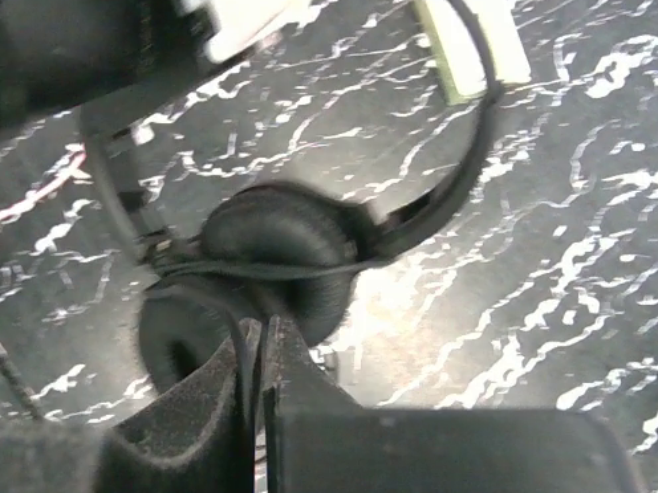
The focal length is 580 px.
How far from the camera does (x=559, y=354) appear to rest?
0.47m

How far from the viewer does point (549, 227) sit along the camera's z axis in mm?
470

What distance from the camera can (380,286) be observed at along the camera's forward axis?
454 mm

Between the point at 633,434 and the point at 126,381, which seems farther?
the point at 633,434

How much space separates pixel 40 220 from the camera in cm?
43.1

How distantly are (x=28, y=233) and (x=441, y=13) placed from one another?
1.168 feet

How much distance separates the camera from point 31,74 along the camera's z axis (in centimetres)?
11.9

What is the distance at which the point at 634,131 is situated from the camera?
48.2 centimetres

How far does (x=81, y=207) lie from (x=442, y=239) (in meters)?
0.28

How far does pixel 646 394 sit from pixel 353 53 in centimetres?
35.9

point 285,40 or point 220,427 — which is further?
point 285,40

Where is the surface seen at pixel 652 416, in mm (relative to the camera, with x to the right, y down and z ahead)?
(257, 136, 469)

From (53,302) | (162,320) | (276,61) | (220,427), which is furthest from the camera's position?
(276,61)

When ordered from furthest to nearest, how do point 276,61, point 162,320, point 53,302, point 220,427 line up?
point 276,61
point 53,302
point 162,320
point 220,427

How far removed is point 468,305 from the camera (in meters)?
0.46

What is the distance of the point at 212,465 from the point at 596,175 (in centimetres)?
47.7

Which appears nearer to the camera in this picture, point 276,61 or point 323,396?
point 323,396

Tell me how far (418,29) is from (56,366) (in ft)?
1.27

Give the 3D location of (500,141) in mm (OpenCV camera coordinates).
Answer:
(136, -84, 470)

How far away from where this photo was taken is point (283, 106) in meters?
0.46

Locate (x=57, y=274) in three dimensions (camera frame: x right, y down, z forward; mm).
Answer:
(-210, 22, 430)

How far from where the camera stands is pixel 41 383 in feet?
1.39

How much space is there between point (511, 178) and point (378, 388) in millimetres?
198
